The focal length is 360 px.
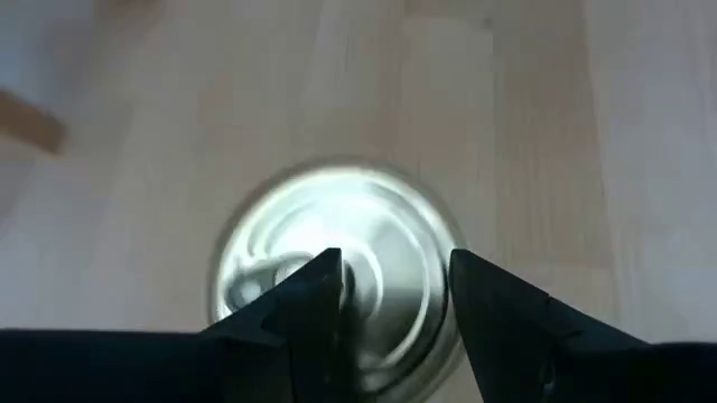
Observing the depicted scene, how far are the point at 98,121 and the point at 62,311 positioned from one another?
98 mm

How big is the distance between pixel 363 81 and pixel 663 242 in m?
0.151

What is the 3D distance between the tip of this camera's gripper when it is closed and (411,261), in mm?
45

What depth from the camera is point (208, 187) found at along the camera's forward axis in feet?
0.569

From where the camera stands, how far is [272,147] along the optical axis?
178 millimetres

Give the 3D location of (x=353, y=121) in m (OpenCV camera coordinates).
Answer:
(-0.004, -0.041, 0.178)

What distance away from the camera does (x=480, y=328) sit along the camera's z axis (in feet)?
0.280

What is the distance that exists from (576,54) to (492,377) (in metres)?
0.171

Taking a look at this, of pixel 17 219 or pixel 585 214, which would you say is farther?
pixel 17 219

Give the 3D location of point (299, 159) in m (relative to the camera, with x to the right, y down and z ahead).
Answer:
(-0.030, -0.022, 0.174)

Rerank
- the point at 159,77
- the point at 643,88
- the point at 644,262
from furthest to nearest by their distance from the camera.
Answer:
the point at 159,77
the point at 643,88
the point at 644,262

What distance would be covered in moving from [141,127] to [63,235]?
0.064 m

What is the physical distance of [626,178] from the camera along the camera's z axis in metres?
0.158

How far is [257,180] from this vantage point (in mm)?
172

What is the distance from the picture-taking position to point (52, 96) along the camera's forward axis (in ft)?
0.653

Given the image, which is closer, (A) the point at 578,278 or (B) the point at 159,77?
(A) the point at 578,278

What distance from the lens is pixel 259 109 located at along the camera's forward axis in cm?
18.5

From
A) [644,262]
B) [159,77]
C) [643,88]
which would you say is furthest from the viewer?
[159,77]

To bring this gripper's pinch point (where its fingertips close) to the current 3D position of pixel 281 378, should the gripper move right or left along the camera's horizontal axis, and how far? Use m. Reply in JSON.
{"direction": "left", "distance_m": 0.021}

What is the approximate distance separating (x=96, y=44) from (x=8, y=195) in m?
0.096

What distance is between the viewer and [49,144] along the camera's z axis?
0.182 m

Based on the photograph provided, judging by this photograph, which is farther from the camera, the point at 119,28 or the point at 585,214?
the point at 119,28

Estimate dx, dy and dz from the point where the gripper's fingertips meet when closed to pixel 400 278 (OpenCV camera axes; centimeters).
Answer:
(0.6, 1.1, 4.2)

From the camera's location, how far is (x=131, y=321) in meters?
0.155

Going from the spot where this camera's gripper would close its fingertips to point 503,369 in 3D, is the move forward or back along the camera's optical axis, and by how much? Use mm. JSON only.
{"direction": "back", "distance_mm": 35}

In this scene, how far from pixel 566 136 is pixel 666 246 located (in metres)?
0.061

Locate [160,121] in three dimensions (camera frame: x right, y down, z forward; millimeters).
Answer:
(-105, -44, 188)
